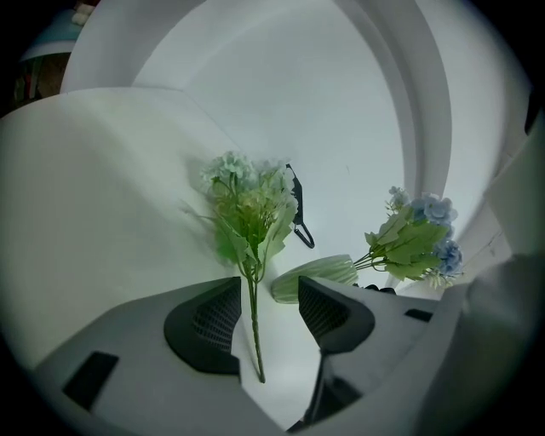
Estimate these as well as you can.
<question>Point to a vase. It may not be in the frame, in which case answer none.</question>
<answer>(315, 273)</answer>
